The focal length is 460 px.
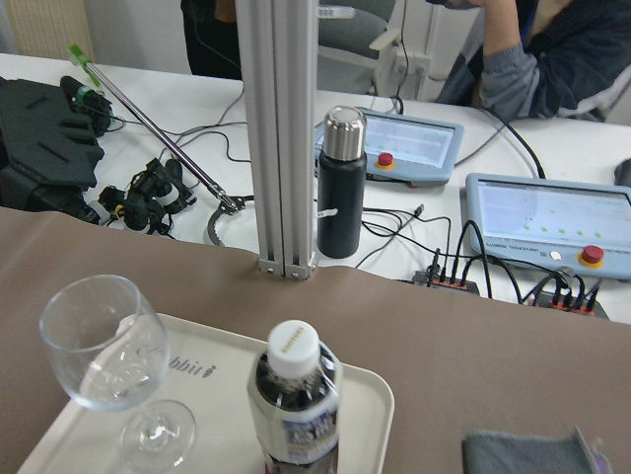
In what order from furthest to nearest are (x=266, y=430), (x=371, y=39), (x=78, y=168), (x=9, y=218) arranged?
(x=371, y=39)
(x=78, y=168)
(x=9, y=218)
(x=266, y=430)

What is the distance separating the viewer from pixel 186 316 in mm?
534

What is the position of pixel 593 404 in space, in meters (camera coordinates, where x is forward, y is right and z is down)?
(0.461, 0.281, 0.171)

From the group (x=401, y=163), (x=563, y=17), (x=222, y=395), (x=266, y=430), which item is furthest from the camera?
(x=563, y=17)

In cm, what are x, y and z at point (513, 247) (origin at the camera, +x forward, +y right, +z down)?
(73.2, 31.5, 1.9)

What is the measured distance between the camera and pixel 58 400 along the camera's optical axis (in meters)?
0.461

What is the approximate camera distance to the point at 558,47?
1.025 meters

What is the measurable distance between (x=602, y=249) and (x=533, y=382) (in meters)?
0.371

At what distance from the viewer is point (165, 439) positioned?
16.84 inches

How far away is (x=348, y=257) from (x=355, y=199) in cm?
11.8

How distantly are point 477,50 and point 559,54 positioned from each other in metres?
0.185

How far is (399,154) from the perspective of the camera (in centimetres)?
92.0

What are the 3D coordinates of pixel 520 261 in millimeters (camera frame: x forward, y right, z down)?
(671, 299, 37)

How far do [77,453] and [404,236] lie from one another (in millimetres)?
561

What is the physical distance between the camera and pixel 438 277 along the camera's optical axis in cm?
67.9

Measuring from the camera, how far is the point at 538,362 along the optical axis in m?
0.495

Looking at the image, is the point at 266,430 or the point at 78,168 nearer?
the point at 266,430

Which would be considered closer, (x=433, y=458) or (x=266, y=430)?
(x=266, y=430)

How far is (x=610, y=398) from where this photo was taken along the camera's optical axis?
0.466m

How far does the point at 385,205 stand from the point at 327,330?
1.263 ft

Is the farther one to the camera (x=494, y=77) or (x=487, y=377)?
(x=494, y=77)

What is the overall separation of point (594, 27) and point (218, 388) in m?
1.050

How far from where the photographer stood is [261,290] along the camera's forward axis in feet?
1.840
